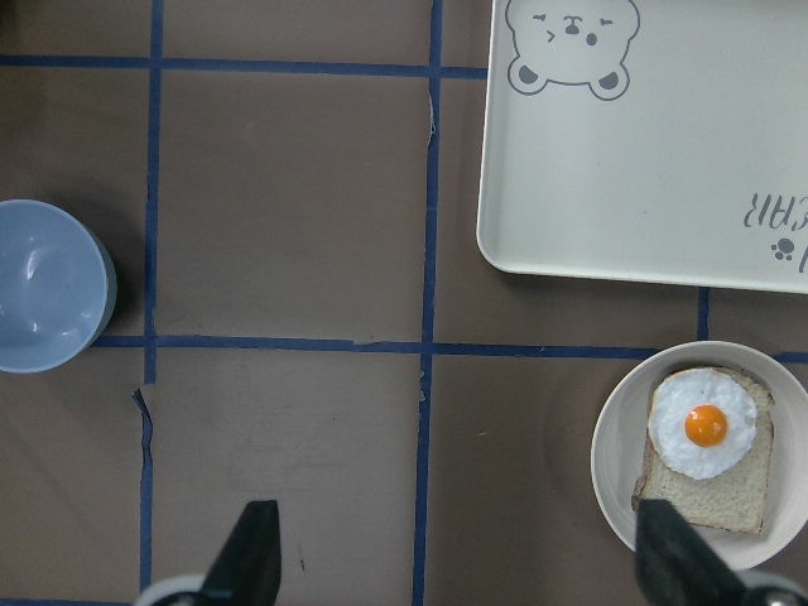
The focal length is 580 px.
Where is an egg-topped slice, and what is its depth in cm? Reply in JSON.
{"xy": [702, 417], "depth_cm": 48.0}
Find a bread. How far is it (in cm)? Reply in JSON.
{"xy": [727, 501], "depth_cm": 49.5}
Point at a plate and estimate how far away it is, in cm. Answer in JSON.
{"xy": [619, 441], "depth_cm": 50.3}
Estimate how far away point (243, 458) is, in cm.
51.1
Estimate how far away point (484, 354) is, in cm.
50.9
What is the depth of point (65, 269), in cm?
49.7
